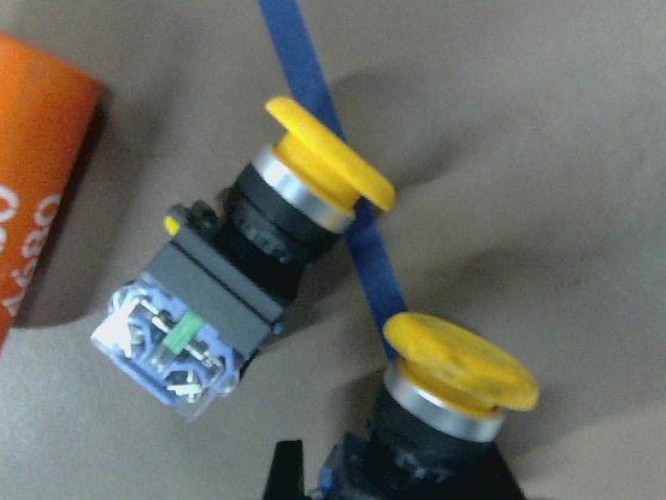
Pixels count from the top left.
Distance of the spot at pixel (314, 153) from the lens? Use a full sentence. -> The range from the camera to the spot at pixel (314, 153) is 4.8 inches.
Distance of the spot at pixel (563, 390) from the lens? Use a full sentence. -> The range from the camera to the spot at pixel (563, 390) is 6.4 inches.
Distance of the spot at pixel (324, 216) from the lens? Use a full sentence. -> The range from the camera to the spot at pixel (324, 216) is 5.1 inches.
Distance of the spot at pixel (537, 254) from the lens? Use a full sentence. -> The range from the camera to the spot at pixel (537, 254) is 6.2 inches.
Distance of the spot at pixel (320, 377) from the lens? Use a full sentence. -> The range from the camera to the spot at pixel (320, 377) is 6.5 inches.
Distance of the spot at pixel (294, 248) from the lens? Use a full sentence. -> The range from the camera to the spot at pixel (294, 248) is 5.2 inches.
